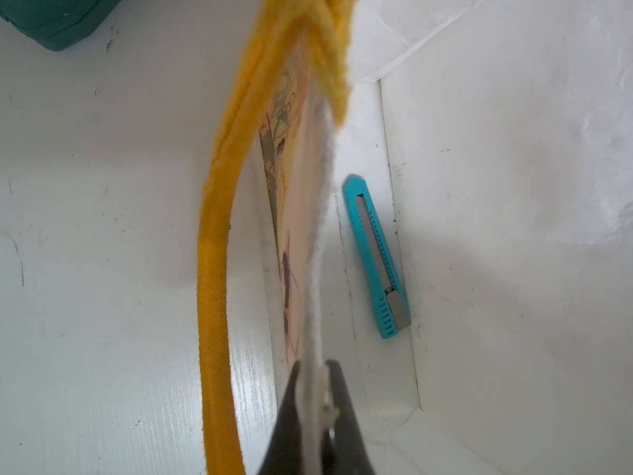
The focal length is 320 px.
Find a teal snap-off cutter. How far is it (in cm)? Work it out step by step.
Location: (386, 290)
Opposite edges: (355, 176), (397, 332)
Size in the image = √((397 - 355)² + (332 - 176)²) = 162 px
Actual size ≈ 14.3 cm
Distance = focal length · actual size / size in the image = 320 · 14.3 / 162 = 28.2 cm
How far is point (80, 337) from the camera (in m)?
0.232
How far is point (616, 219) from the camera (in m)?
0.183
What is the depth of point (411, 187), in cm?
29.1
